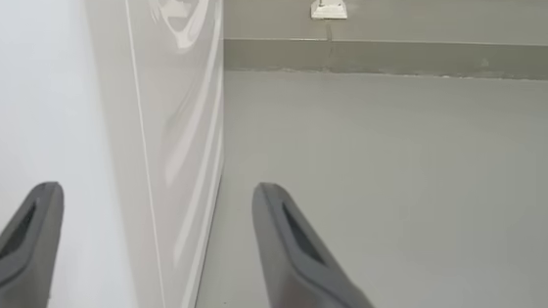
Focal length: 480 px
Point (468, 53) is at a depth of 109.8 centimeters.
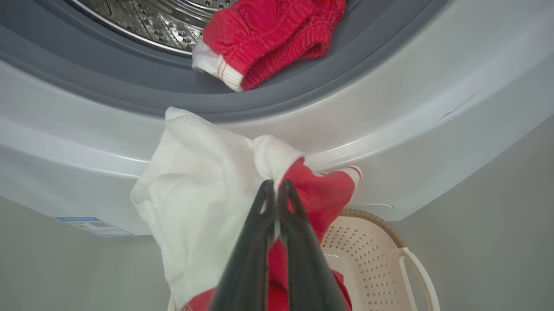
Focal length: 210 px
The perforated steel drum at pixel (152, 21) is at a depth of 35.2 centimeters.
